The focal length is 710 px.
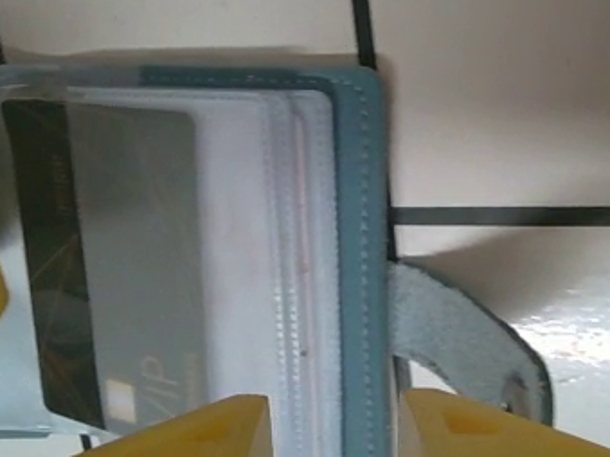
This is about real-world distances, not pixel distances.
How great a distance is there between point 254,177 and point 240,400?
0.072 m

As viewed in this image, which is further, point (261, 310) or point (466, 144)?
point (261, 310)

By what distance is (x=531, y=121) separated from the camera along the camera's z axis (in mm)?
131

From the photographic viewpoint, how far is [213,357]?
0.561 feet

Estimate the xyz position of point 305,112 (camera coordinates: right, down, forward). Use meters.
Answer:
(0.000, -0.024, 0.146)

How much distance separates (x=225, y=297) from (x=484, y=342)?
0.058 metres

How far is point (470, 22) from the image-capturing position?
12.9cm

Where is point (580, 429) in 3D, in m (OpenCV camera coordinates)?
(0.056, 0.041, 0.147)

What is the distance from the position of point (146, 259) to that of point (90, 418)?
53 mm

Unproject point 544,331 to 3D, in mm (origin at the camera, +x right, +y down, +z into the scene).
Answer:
(48, 21, 144)

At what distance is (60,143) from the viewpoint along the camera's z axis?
0.544 feet

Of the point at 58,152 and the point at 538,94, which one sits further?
the point at 58,152

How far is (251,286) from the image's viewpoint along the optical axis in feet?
0.529

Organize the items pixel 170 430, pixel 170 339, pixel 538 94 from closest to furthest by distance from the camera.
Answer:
pixel 170 430
pixel 538 94
pixel 170 339

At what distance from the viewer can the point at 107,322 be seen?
0.179 m

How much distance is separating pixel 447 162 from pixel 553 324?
0.127 ft

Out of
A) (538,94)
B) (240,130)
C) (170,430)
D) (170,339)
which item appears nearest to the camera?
(170,430)

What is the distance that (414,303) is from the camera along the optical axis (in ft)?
0.503

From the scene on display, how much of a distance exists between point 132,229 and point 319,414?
61 millimetres

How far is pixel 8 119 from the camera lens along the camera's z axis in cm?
17.0

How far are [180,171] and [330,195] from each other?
34 millimetres

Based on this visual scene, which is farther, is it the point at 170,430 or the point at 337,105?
the point at 337,105

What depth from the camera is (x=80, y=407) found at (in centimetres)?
19.3
